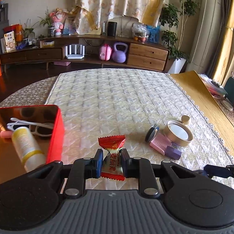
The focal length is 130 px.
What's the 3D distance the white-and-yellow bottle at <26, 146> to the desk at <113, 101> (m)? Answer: About 0.27 meters.
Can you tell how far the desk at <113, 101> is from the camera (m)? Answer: About 0.40 meters.
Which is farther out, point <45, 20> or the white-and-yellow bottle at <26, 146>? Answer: Point <45, 20>.
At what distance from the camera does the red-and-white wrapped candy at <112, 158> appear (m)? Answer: About 0.14 meters.
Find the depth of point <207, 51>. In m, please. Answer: About 1.33 meters.
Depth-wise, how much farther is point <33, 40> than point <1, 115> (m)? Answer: About 1.25 meters.
